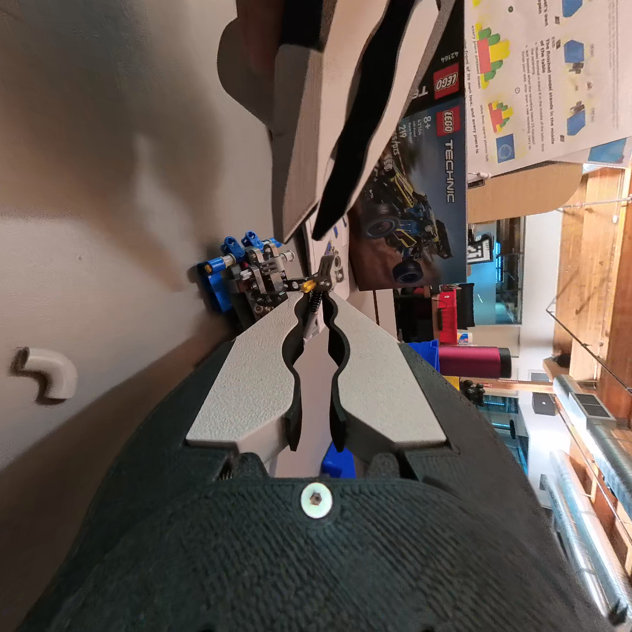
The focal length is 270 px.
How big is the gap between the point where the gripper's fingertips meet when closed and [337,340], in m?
0.058

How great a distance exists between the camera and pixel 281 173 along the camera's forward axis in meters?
0.100

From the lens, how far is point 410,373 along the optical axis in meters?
0.082

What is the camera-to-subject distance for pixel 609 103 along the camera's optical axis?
34.9cm

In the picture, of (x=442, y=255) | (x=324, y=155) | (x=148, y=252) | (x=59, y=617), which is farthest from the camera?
(x=442, y=255)

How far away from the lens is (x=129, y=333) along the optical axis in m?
0.116

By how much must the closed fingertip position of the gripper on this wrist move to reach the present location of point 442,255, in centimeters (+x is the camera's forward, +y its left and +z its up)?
(16.8, -15.3, 5.8)

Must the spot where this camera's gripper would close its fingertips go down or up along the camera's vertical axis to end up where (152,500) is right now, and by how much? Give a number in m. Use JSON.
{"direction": "down", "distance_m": 0.051}

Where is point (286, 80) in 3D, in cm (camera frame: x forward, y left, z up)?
(8.1, 0.9, 7.2)

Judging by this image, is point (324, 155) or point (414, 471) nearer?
point (414, 471)

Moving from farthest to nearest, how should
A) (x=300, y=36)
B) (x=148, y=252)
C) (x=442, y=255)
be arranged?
(x=442, y=255) > (x=148, y=252) > (x=300, y=36)

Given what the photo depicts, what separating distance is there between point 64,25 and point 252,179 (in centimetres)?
10.5

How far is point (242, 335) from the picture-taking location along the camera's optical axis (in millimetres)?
97

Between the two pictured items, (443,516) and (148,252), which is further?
(148,252)

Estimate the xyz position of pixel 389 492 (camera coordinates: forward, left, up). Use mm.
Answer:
(51, -14, -34)

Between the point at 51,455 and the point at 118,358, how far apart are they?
38 mm

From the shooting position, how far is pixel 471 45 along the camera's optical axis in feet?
1.073

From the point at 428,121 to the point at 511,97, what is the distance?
0.193 metres

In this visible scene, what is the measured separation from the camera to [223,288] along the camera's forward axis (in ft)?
0.495

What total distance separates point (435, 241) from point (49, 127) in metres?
0.323

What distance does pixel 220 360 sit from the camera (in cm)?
8.6

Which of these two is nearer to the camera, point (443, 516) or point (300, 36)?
point (443, 516)

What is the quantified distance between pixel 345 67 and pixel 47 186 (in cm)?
10.9

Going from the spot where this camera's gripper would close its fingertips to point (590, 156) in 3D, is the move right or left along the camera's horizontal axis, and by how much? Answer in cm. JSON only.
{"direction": "right", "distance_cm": 37.6}

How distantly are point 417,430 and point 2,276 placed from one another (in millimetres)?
132

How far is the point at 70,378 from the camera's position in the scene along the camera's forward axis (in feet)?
0.303

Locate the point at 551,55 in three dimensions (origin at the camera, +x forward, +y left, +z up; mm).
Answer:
(333, -295, 327)
